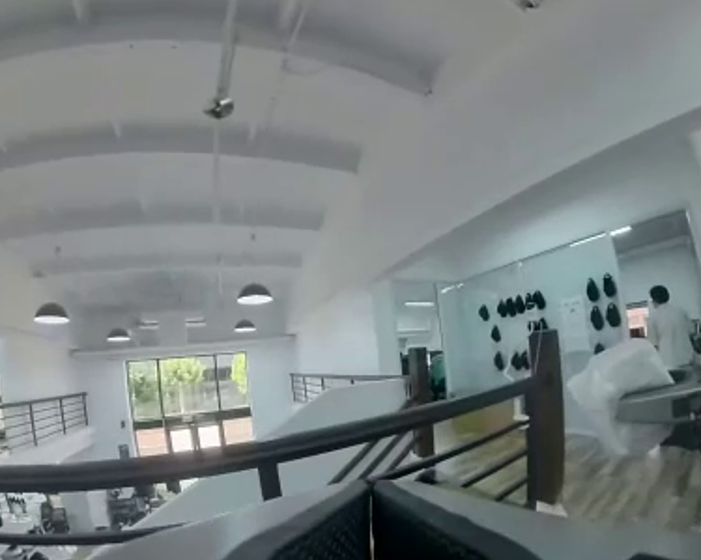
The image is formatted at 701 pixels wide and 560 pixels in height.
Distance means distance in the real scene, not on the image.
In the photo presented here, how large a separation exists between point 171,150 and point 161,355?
471.7 centimetres

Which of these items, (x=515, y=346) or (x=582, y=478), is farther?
(x=515, y=346)

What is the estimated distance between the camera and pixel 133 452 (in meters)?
4.94

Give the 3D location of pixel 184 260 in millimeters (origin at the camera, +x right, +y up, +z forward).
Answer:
(-3025, 455, 4866)

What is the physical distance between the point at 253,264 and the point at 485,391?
16.862 feet

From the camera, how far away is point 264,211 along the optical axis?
450.1 centimetres

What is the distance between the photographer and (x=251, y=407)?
5.86m

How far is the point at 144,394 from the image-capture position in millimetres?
5336

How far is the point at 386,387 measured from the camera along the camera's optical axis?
2504 mm

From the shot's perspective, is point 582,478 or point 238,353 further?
point 238,353

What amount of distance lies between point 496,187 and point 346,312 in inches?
116.26

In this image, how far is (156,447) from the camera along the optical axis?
5163 millimetres

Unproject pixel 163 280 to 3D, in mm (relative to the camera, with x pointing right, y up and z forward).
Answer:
(-3891, 123, 5407)

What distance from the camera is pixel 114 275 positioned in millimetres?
4717

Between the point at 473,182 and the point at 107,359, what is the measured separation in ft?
25.28

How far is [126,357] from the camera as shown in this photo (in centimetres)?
521.2

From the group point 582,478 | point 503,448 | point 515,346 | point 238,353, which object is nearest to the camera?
point 582,478

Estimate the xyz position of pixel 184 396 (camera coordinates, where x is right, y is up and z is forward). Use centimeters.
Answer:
(-389.8, -252.7, 561.2)

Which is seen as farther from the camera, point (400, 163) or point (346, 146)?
point (346, 146)

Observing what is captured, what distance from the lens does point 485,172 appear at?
6.481 ft

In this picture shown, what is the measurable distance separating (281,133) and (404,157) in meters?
1.37

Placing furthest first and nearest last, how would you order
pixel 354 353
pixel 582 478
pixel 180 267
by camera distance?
pixel 180 267
pixel 354 353
pixel 582 478

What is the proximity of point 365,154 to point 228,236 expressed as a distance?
2.65 metres
